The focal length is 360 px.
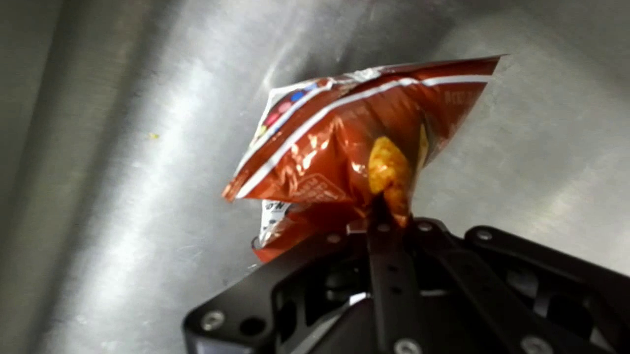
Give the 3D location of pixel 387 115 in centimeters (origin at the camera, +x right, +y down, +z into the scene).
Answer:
(2.5, -2.1, 13.2)

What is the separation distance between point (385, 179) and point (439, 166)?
102 mm

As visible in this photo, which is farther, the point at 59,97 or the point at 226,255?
the point at 226,255

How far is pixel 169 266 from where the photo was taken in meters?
0.22

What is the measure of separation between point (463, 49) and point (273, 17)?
99 mm

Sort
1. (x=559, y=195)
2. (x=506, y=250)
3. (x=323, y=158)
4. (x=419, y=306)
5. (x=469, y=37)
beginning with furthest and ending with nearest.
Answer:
(x=559, y=195) > (x=469, y=37) > (x=323, y=158) > (x=506, y=250) > (x=419, y=306)

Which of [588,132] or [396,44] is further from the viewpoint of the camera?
[588,132]

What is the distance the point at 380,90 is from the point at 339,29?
6.0 centimetres

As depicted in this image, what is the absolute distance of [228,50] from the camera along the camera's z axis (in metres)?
0.17

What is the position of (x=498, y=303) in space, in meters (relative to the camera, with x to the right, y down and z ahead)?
(0.041, 0.030, 0.081)

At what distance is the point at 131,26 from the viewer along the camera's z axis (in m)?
0.16

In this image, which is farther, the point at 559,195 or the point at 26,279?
the point at 559,195

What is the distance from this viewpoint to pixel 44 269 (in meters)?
0.21

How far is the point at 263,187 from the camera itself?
14.4 cm

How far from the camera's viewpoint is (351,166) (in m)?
0.13

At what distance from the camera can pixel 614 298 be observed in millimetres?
89

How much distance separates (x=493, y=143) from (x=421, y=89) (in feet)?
0.35

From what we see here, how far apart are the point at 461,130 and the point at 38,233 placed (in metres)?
0.24

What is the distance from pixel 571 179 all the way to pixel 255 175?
0.21 meters

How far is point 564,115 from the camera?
21.0cm

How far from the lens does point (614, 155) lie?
22.6 cm

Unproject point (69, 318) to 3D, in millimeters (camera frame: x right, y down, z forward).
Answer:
(-159, 93, 229)

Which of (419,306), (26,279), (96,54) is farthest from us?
(26,279)
